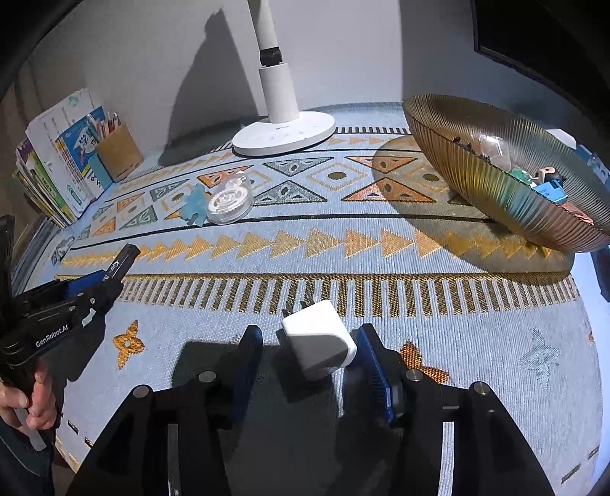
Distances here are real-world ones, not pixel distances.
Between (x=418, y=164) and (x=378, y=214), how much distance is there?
107 millimetres

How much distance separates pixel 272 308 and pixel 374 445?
0.322 ft

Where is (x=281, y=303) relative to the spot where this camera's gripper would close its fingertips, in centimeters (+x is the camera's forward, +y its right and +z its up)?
(1.5, -1.7, 1.6)

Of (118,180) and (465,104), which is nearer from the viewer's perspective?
(465,104)

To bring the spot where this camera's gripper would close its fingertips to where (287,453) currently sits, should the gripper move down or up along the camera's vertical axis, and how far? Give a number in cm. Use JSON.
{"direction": "down", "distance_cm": 5.4}

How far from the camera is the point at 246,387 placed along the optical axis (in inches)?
2.89

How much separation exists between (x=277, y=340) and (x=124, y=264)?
0.183 meters

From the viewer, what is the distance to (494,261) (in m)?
0.135

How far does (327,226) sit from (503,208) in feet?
0.433

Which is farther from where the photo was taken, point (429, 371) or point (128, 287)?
point (128, 287)

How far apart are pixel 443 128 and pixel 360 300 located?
0.249 metres

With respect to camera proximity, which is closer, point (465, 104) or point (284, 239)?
point (284, 239)

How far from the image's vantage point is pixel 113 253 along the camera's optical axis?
0.217 metres

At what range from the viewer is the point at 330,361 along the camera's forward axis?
9.4cm

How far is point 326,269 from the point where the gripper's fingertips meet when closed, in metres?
0.046

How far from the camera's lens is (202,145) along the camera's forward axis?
1.199ft

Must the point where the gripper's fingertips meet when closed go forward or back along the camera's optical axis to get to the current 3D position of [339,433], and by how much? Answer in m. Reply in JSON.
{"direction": "back", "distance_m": 0.035}

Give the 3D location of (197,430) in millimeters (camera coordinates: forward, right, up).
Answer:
(49, -30, -44)

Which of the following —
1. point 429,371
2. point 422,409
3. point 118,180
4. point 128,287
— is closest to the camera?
point 422,409

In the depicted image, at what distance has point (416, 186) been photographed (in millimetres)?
197

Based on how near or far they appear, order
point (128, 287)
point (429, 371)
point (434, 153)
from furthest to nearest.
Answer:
point (128, 287), point (434, 153), point (429, 371)

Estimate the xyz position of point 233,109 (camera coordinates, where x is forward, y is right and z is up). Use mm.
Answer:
(361, -143, 311)

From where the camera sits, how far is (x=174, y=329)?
142mm

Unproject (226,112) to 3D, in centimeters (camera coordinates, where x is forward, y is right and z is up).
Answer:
(36.6, -15.8, 30.9)

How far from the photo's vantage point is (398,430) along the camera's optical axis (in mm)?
89

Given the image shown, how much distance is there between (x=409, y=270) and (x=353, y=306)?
0.046 m

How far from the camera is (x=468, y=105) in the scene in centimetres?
19.8
